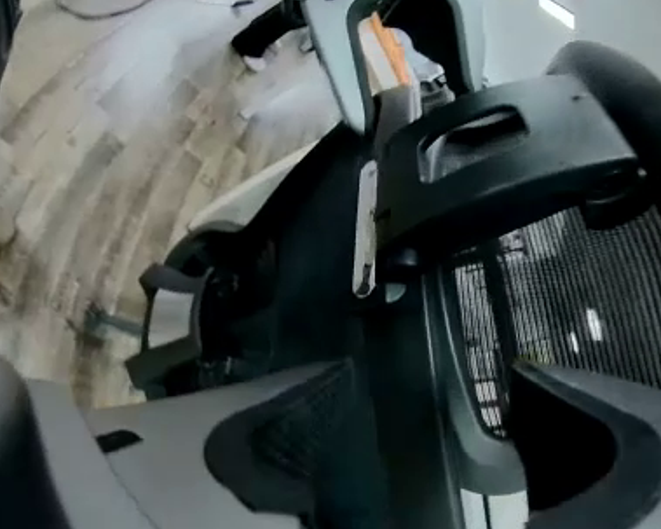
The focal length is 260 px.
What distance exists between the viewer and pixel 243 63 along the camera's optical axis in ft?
5.649

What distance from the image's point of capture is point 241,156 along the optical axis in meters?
1.654

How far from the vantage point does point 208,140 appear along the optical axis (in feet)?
4.816

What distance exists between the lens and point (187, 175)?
53.07 inches

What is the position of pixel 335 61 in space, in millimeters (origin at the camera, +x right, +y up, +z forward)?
(-5, 122, 137)

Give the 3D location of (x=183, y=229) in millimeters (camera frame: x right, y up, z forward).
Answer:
(-721, 151, 1299)

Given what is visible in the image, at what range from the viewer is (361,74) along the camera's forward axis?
0.141 metres

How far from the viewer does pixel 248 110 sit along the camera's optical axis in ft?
5.419

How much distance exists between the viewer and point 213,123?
4.947 ft

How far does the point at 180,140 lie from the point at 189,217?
42.1cm

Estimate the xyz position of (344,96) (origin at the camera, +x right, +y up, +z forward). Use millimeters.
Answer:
(3, 103, 148)

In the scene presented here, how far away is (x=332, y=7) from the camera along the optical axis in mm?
122

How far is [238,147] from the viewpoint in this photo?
5.393 feet
